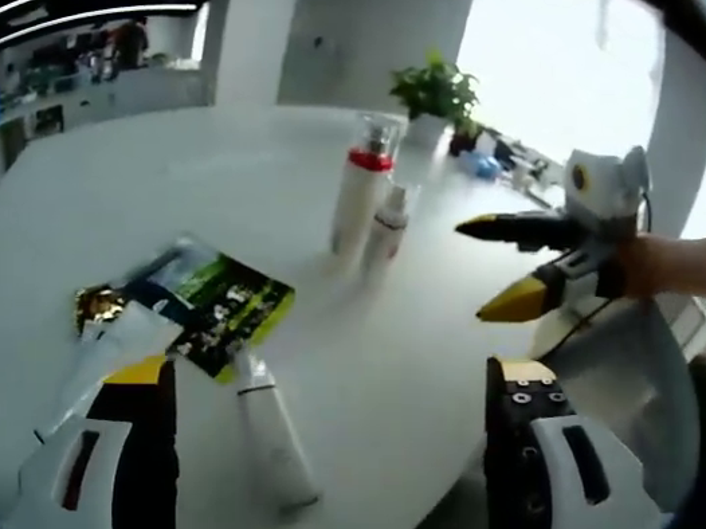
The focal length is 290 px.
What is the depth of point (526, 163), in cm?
103.4
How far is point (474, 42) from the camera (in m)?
1.690
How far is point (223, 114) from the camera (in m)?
0.853
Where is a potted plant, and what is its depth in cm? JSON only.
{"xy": [438, 94], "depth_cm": 83.3}
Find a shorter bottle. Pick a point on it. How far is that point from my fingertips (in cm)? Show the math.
Where the fingertips would meet: at (315, 350), depth ≈ 12.4 cm
Shorter bottle: at (391, 219), depth ≈ 25.0 cm
Forward = object depth - fingertip depth = 25.0 - 12.4 = 12.6 cm
Right of the fingertips ≈ 6.5 cm
Down from the fingertips ≈ -7.0 cm
Straight-line distance = sqrt(forward^2 + right^2 + down^2) = sqrt(12.6^2 + 6.5^2 + (-7.0)^2) = 15.8 cm
